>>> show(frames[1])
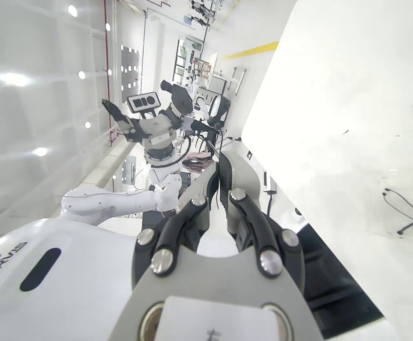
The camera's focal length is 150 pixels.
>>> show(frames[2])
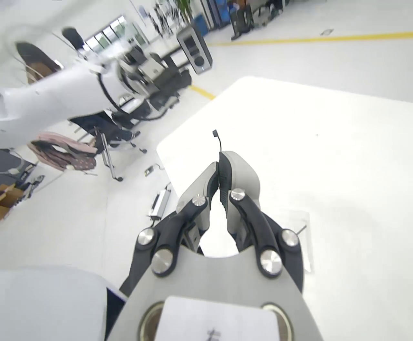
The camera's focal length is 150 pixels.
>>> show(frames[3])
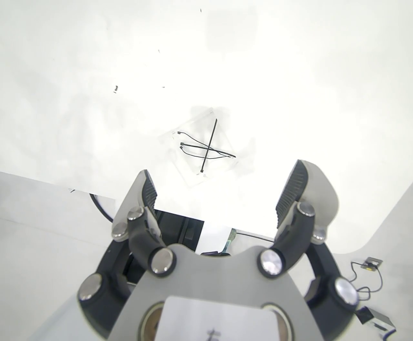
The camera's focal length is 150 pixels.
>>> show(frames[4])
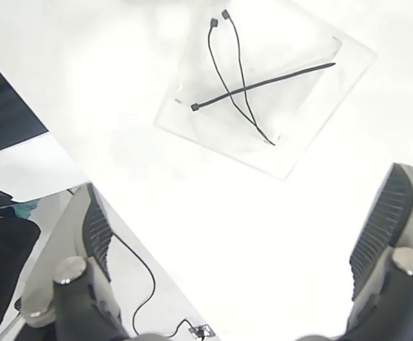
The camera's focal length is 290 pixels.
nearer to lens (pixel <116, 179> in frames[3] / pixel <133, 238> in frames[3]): Pixel <133, 238> in frames[3].
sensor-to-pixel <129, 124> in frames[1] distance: 251 millimeters.
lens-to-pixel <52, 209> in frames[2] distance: 2173 millimeters.
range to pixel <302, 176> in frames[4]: 235 millimeters.
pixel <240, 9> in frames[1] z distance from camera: 3325 millimeters.
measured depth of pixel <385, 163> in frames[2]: 286 millimeters.
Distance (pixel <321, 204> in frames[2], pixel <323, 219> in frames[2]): 28 millimeters.
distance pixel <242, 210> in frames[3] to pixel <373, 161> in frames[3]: 235 millimeters.
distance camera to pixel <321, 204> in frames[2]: 291 millimeters.
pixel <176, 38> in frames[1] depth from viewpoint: 5728 millimeters.
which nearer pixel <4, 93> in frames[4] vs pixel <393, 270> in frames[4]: Pixel <393, 270> in frames[4].
